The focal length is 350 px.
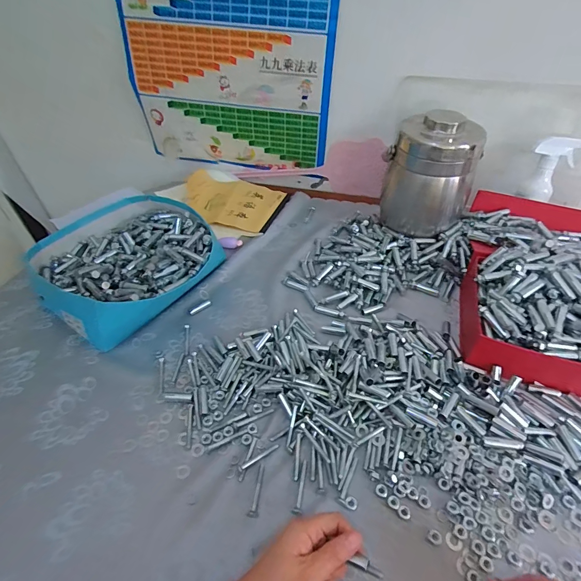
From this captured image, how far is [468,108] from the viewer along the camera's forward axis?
0.79 m

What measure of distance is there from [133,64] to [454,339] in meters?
0.89

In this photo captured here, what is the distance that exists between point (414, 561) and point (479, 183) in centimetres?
80.4

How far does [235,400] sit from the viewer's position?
482 millimetres

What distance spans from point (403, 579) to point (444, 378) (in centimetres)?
23.8

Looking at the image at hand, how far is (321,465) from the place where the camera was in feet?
1.39

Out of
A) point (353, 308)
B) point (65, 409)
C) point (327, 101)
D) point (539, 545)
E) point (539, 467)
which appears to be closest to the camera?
point (539, 545)

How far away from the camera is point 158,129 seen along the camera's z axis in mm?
892

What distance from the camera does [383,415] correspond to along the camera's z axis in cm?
45.7

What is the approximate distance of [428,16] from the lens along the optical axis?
2.304ft

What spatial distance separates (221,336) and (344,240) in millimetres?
324

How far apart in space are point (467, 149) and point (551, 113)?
335 mm

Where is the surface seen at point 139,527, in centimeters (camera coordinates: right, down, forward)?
(-16.2, 25.5, 37.9)

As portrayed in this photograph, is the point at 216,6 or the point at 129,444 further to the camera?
the point at 216,6

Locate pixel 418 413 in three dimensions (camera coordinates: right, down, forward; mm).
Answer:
(166, 159, 457)

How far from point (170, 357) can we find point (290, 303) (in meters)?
0.21

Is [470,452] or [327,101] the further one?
[327,101]

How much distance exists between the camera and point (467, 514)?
386mm

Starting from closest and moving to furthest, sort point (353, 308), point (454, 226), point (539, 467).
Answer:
1. point (539, 467)
2. point (353, 308)
3. point (454, 226)

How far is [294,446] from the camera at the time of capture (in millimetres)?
437

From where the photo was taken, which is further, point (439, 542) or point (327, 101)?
point (327, 101)

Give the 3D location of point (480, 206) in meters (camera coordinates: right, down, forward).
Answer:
(0.391, -0.173, 0.727)

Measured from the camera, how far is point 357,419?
0.46 m
